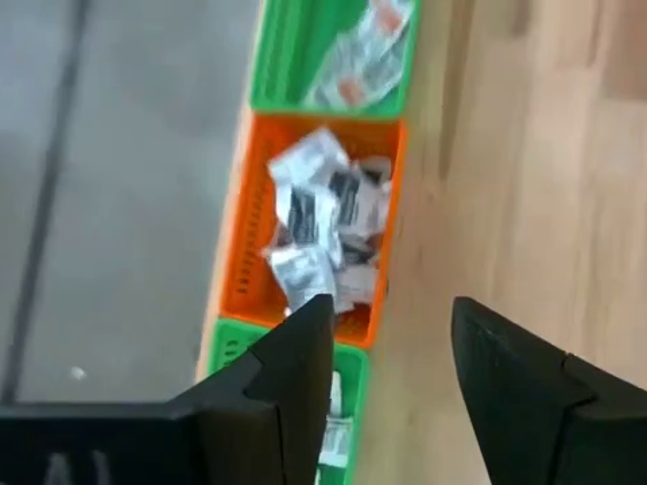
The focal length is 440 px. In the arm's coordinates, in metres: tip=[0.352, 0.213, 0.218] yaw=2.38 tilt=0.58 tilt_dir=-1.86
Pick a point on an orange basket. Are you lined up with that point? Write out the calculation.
Orange basket: at (316, 222)
Where the gripper would land: (463, 319)
Offset right in the picture ≈ -0.084 m
Offset up in the picture ≈ 0.061 m
Picture right, in the arm's axes = (cos(yaw), sin(yaw)) = (cos(2.38), sin(2.38)) = (-0.724, 0.690)
Picture up, in the arm's axes = (-sin(yaw), cos(yaw)) = (-0.690, -0.724)
Move = offset right · picture right + offset up · picture up = -0.084 · (-0.724, 0.690) + 0.061 · (-0.690, -0.724) = (0.019, -0.102) m
Goal = tip + move = (0.352, 0.213) + (0.019, -0.102) = (0.371, 0.111) m
Length of the move = √(0.019² + (-0.102)²) = 0.104 m
Lined up (within 0.02 m)? 0.104 ≥ 0.02, so no
